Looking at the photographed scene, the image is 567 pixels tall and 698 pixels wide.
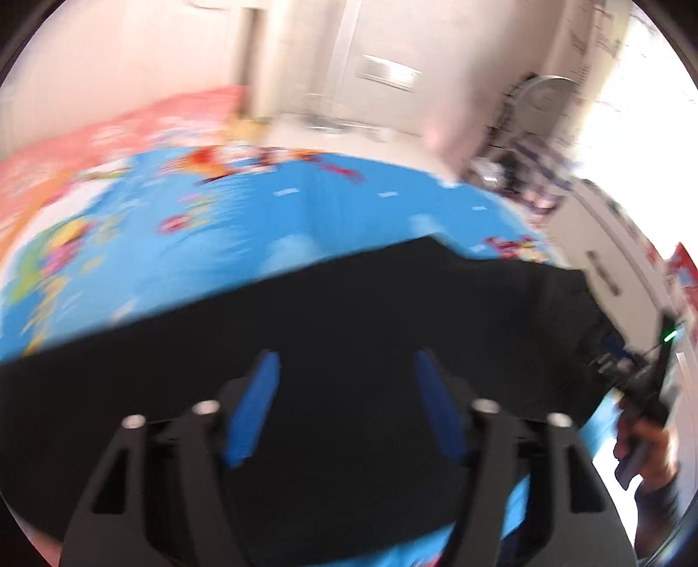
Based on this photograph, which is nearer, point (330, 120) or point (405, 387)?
point (405, 387)

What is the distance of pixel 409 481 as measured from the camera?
0.466 ft

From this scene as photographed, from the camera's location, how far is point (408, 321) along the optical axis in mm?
209

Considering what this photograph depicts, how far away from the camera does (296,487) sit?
0.428ft

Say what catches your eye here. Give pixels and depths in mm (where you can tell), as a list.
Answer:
- red-pink mat (108, 130)
- blue cartoon-print mat (218, 217): 268 mm
- fan (545, 96)

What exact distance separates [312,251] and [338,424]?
16.8cm

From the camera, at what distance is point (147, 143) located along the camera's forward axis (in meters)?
0.370

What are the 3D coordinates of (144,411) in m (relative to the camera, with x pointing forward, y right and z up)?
(0.131, -0.136, -0.080)

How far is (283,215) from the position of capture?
293mm

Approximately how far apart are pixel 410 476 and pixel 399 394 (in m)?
0.059

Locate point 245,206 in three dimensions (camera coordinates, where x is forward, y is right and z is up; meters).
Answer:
(0.289, -0.118, 0.100)

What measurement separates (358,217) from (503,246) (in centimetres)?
24.1

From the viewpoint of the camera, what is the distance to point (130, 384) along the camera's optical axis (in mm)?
139

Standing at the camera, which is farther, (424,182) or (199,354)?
(424,182)

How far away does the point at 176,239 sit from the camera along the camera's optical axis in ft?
0.777

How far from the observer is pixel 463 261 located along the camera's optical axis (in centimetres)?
26.6

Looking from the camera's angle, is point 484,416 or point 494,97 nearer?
point 484,416

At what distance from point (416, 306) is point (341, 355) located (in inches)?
3.01
